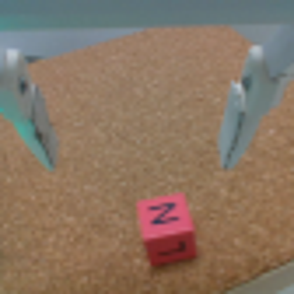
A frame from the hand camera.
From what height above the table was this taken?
Approx. 24.5 centimetres.
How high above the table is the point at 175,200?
Approx. 3.5 centimetres.
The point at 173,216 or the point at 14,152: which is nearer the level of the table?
The point at 14,152.
